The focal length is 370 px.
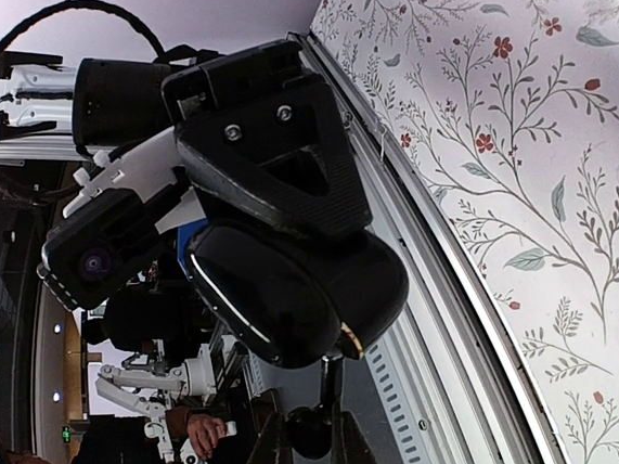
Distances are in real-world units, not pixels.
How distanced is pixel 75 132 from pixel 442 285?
290mm

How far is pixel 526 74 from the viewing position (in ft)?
0.702

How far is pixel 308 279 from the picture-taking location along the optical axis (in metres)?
0.081

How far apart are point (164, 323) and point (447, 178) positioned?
9.204ft

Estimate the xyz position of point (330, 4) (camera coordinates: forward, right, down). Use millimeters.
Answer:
(465, 30, -327)

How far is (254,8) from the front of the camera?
52.7cm

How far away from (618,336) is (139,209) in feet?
0.842

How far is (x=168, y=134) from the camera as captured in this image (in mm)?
161

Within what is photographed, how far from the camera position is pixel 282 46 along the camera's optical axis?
0.146 meters

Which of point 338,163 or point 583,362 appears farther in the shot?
point 583,362

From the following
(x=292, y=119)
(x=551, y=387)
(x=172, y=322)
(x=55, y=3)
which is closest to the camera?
(x=292, y=119)

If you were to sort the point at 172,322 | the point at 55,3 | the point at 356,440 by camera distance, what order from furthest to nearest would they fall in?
the point at 172,322 > the point at 55,3 > the point at 356,440

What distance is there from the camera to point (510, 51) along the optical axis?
0.734ft

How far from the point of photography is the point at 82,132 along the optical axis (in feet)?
0.603

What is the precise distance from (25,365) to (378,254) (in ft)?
16.875

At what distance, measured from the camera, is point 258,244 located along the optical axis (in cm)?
8.9

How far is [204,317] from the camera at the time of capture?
129.59 inches

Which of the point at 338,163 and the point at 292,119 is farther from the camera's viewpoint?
the point at 292,119

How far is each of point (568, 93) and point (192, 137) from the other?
0.223 metres

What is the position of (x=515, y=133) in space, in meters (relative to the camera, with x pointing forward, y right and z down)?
(0.227, 0.145, -0.069)

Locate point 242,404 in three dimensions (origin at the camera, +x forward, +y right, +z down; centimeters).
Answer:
(78.7, -15.6, 40.1)

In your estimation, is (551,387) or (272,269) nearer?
(272,269)

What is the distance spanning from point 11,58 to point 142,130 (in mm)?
238
